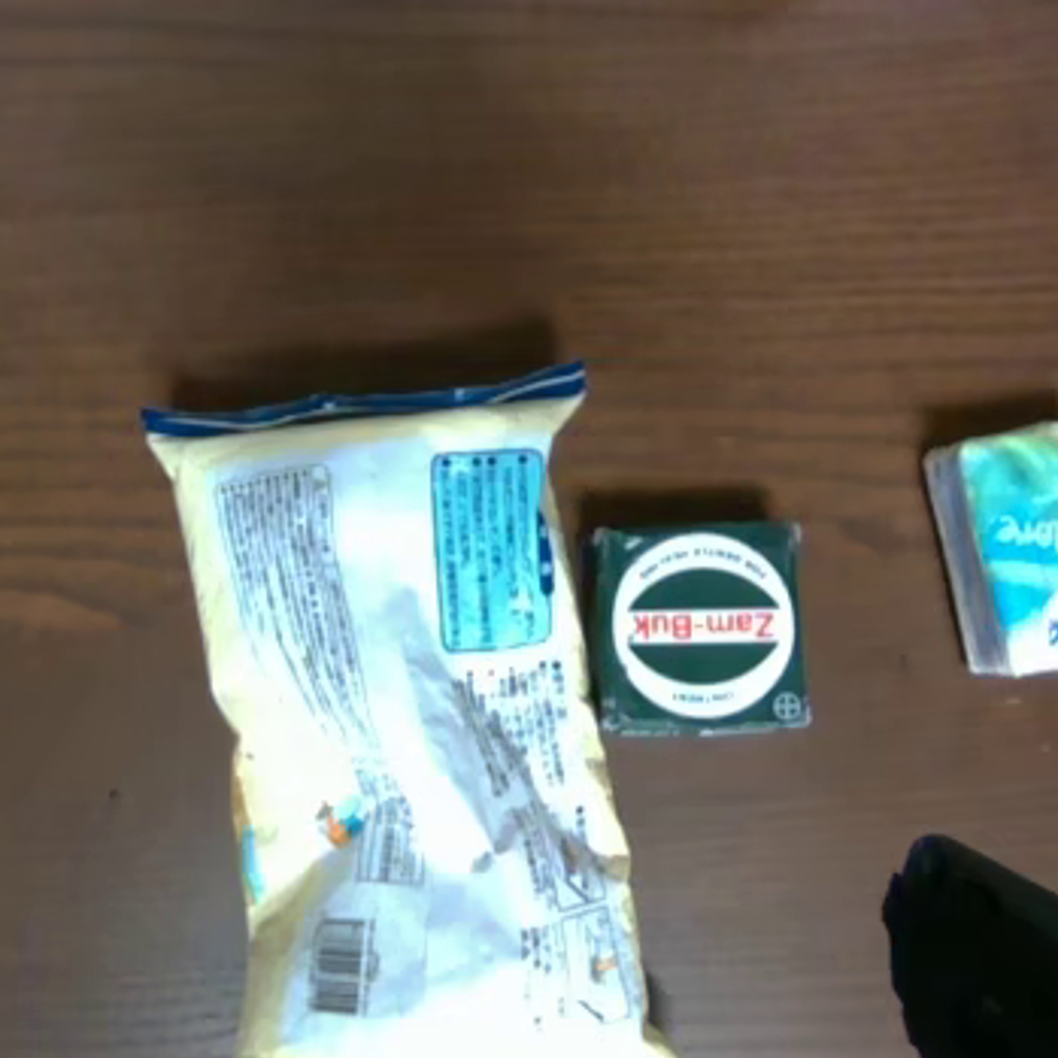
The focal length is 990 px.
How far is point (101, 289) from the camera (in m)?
0.336
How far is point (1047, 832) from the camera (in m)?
0.315
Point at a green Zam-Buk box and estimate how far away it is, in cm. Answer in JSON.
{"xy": [698, 626], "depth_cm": 29.7}
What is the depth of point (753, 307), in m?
0.334
